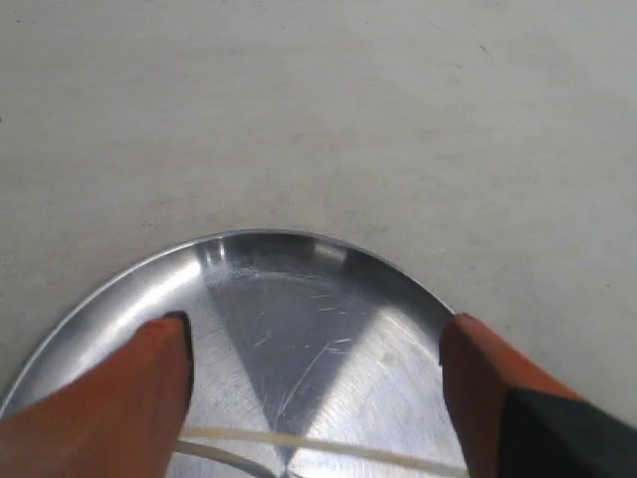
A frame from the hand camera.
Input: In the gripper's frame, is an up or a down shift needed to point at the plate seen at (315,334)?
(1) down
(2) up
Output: 1
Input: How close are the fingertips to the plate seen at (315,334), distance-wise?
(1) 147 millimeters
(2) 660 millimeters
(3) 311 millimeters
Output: 1
